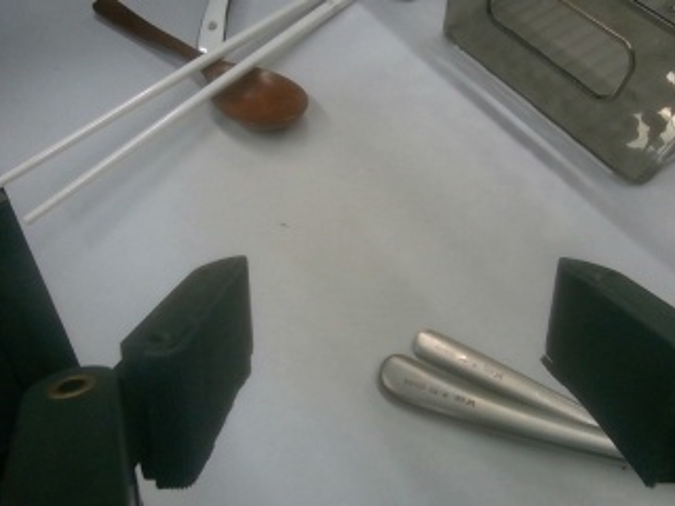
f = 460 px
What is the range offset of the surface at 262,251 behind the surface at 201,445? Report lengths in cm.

14.8 cm.

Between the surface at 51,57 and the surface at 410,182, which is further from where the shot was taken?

The surface at 51,57.

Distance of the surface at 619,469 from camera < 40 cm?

Yes.

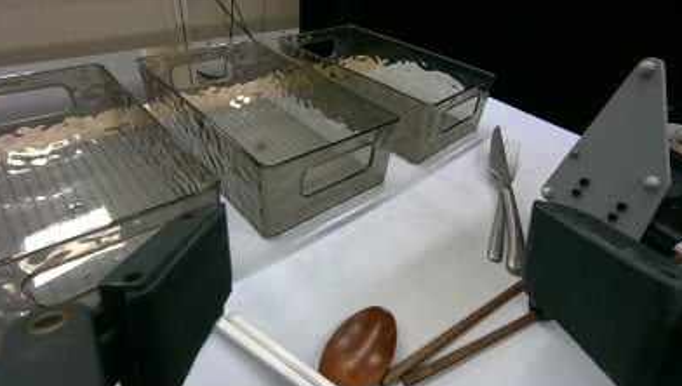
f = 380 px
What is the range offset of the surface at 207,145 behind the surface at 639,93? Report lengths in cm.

16.8 cm.

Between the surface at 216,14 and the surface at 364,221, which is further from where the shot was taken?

The surface at 216,14.

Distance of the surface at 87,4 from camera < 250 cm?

Yes.

